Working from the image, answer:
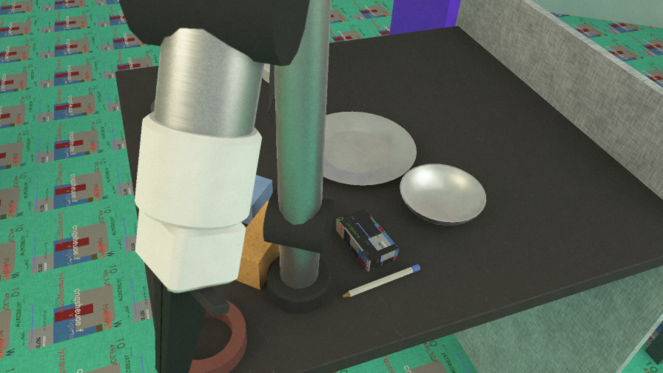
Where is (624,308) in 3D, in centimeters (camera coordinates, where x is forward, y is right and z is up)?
(107.1, 58.6, -24.5)

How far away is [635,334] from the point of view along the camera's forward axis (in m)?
1.057

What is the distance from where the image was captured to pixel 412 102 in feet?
3.707

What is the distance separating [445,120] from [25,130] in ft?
7.184

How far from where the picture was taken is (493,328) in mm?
1559

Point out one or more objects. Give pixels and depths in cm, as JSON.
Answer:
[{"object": "plate", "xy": [365, 149], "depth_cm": 99.7}, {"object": "bowl", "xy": [442, 194], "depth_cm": 91.5}, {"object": "box", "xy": [366, 239], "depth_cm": 80.0}, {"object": "pencil", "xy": [382, 281], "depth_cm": 76.4}]

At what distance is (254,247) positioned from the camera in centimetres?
73.4

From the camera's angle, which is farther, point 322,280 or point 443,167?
point 443,167

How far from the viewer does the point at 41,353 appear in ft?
5.503

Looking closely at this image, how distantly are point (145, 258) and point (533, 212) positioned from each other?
0.742 meters

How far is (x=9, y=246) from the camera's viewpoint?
6.519 feet

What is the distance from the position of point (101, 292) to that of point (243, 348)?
137.6cm

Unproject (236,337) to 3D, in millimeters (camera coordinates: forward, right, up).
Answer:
(669, -119, -188)

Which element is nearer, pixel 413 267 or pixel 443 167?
pixel 413 267

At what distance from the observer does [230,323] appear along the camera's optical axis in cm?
69.3

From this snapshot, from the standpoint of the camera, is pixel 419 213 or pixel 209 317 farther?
pixel 419 213

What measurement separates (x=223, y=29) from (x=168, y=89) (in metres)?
0.042

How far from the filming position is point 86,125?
2.558m
